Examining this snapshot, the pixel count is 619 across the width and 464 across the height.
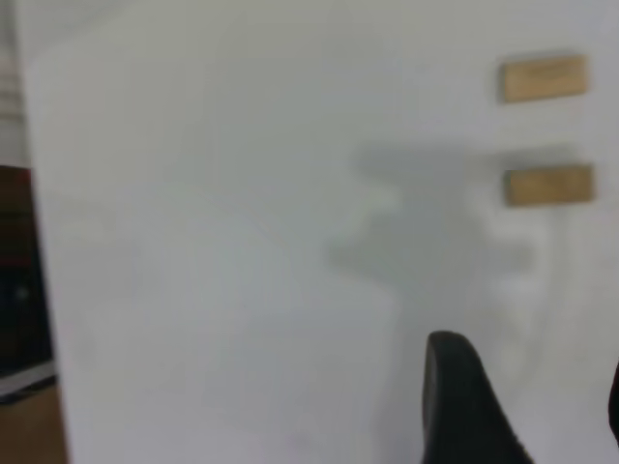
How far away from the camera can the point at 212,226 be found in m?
0.558

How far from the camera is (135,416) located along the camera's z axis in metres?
0.591

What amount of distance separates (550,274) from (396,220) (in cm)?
13.2

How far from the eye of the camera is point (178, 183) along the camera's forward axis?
564 mm

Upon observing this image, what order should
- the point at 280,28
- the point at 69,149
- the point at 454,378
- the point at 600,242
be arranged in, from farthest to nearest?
the point at 69,149
the point at 280,28
the point at 600,242
the point at 454,378

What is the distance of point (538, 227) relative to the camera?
0.486 metres

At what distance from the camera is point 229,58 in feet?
1.784

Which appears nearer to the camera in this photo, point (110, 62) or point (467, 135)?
point (467, 135)

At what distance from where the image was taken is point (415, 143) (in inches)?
19.96

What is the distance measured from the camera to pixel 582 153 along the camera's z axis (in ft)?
1.559

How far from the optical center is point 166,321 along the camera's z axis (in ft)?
1.890

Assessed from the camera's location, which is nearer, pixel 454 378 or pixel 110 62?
pixel 454 378

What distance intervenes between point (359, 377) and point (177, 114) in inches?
11.67

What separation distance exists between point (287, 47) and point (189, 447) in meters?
0.388

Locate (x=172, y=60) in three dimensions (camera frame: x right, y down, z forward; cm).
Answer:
(-13.4, -16.7, 55.8)

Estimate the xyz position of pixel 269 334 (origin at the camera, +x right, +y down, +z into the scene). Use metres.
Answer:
(-0.043, 0.090, 0.550)

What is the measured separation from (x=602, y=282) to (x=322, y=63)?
29.6 centimetres

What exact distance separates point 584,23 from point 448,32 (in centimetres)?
10.4

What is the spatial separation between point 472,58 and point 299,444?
37.3 cm

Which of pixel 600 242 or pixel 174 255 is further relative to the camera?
pixel 174 255

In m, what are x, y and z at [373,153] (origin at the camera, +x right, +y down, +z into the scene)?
(0.051, -0.075, 0.516)

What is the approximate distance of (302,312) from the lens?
54.1 cm

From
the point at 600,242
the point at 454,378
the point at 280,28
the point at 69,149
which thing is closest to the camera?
the point at 454,378
